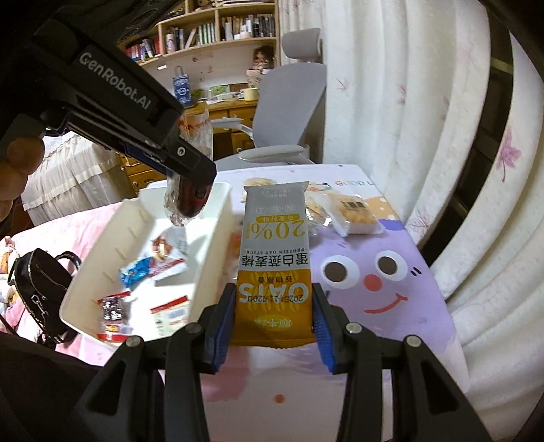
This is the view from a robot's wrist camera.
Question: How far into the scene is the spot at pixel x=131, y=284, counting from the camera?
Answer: 31.5cm

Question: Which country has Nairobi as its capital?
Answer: Nairobi is the capital of Kenya.

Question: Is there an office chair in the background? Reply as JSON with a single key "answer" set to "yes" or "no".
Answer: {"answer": "yes"}

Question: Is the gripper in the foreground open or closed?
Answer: Closed on a package

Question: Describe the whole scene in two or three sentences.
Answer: A black gripper holds an orange and grey package upside down above a table with a cartoon-patterned cover. To the left is a white bin with several small packets in it, and another black device reaches in from the upper left. Behind them are a grey office chair, a wooden desk, bookshelves and pale curtains with pink flowers.

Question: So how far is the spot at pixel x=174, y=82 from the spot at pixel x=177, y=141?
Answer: 159.6cm

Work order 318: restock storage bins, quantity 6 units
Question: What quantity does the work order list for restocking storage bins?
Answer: The work order lists 6 units.

